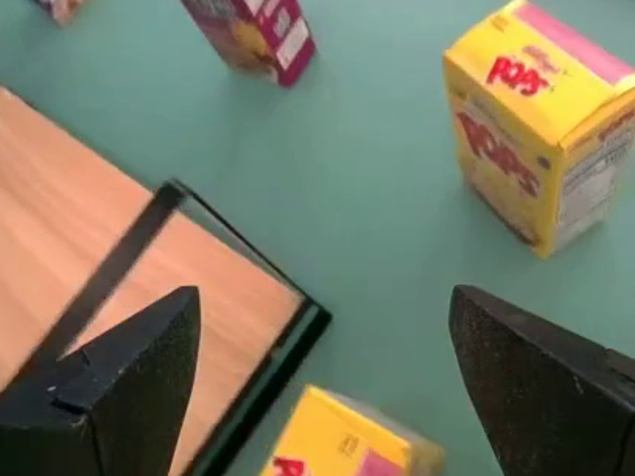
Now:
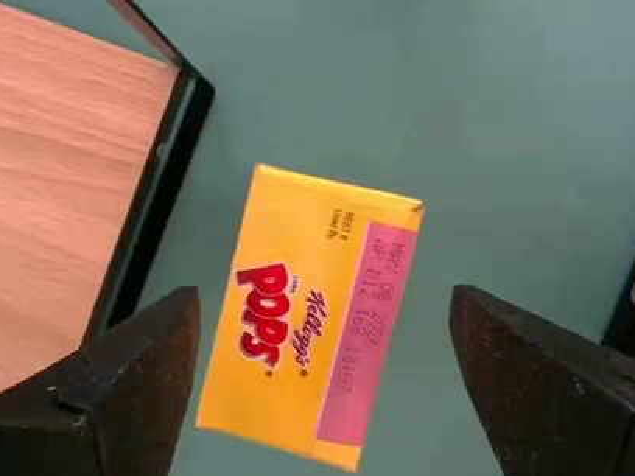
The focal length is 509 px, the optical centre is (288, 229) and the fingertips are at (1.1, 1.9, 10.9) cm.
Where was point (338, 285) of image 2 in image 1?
out of view
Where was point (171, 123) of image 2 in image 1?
[289, 335]
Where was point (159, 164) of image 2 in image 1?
[273, 363]
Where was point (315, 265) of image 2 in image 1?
[324, 469]
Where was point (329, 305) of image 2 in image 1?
out of view
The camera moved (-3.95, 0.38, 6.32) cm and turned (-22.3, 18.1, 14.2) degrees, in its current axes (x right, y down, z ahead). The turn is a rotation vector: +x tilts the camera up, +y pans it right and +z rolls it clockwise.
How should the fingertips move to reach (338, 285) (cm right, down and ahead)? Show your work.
Match in image 1: out of view, so can't triangulate
Estimated depth: about 12.1 cm
Right of the camera = (x - centre x) * depth / focal length = (338 - 288) * 12.1 / 509 = 1.2 cm
Down from the camera = (y - centre y) * depth / focal length = (285 - 229) * 12.1 / 509 = 1.3 cm
Offset = (right, down, depth) - fingertips = (1.2, 1.3, 12.1) - (1.1, 1.9, 10.9) = (0.1, -0.6, 1.2) cm
Between the fingers? maybe
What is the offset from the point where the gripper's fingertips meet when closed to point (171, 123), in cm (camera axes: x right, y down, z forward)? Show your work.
Match in image 1: (289, 335)
Lens distortion: small
With the camera's turn undone = (289, 335) rotated by (22.3, -18.1, -14.2) degrees = (125, 152)
Disparity in x = 125 - 171 = -46 px
Pixels from centre = 125 - 288 = -163 px
Depth = (focal length * move right - pixels from centre * move ahead) / disparity = (509 * (-3.95) - (-163) * 6.32) / (-46) = (-2010.55 - (-1030.16)) / (-46) = -980.39 / (-46) = 21.3 cm
Right of the camera = (x - centre x) * depth / focal length = (171 - 288) * 21.3 / 509 = -4.9 cm
Down from the camera = (y - centre y) * depth / focal length = (123 - 229) * 21.3 / 509 = -4.4 cm
Offset = (right, down, depth) - fingertips = (-4.9, -4.4, 21.3) - (1.1, 1.9, 10.9) = (-6.0, -6.3, 10.4) cm
Between the fingers? no
